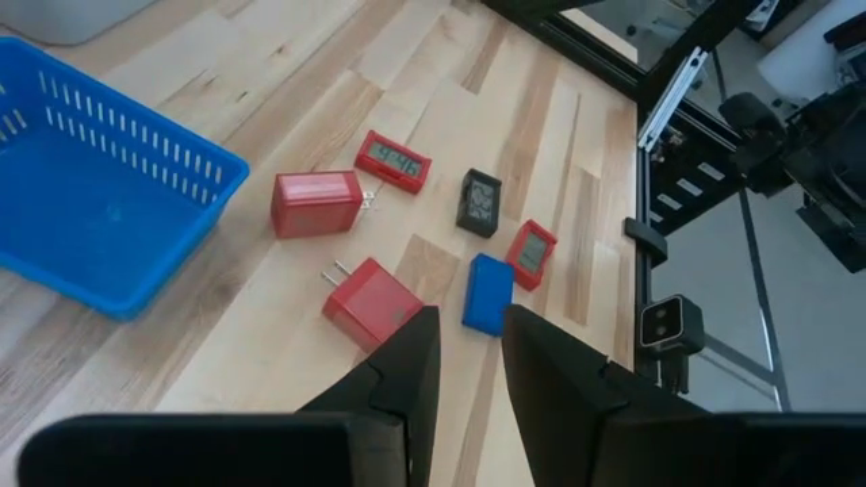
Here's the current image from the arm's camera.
(1) Is the red block near x=317, y=200 to the right of the blue basket near x=118, y=184 or to the left of it, in the image?
(A) left
(B) right
Solution: B
(2) In terms of the image's left and right, which way does the blue basket near x=118, y=184 go to reach the red clock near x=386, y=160?
(A) right
(B) left
Solution: A
